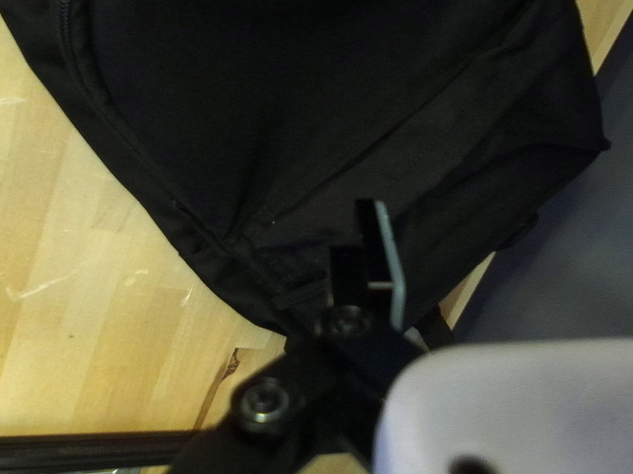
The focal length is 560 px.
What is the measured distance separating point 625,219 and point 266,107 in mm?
486

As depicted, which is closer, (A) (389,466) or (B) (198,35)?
(A) (389,466)

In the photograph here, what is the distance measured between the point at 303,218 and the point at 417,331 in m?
0.226

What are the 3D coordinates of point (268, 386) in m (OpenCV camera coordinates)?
(-0.008, 0.026, 0.097)

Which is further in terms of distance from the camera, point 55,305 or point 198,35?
point 55,305

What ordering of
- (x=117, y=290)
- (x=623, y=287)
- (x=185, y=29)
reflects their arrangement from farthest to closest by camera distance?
(x=623, y=287) → (x=117, y=290) → (x=185, y=29)

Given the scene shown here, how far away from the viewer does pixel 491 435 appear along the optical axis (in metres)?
0.069

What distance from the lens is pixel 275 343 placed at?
1.623ft

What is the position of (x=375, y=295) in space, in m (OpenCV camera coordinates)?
(0.012, 0.012, 0.110)

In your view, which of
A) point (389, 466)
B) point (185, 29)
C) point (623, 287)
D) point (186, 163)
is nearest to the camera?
point (389, 466)

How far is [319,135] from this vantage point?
37.2 centimetres

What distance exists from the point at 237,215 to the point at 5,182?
0.144 meters

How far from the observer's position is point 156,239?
1.303 feet

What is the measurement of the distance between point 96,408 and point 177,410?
6.8 cm

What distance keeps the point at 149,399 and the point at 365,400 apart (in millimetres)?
406

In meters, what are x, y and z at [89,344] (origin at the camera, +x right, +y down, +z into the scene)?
(-0.169, 0.080, 0.415)

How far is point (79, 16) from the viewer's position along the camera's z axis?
0.276 meters

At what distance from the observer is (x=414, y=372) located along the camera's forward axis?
7.8 cm

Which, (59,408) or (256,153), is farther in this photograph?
(59,408)

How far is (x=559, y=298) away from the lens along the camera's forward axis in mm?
691

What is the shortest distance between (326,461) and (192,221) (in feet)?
1.168

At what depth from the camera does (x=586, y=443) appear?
0.219ft

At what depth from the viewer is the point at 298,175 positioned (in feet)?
1.246
